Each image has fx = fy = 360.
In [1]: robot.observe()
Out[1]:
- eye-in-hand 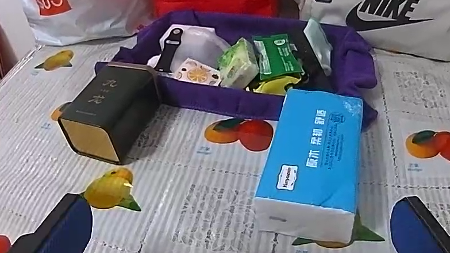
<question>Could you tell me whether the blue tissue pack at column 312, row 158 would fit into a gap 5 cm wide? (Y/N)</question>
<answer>N</answer>
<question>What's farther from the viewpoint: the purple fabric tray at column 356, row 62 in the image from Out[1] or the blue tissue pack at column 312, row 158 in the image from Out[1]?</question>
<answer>The purple fabric tray, it's more distant.</answer>
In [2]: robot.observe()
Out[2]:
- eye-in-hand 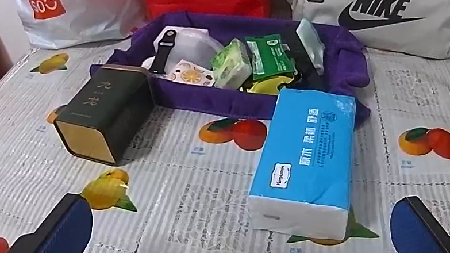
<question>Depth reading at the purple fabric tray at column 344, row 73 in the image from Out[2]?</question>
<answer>It's roughly 45.7 cm from the lens.</answer>
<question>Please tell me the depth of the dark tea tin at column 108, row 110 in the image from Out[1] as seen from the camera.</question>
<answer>Approximately 38.2 cm.</answer>
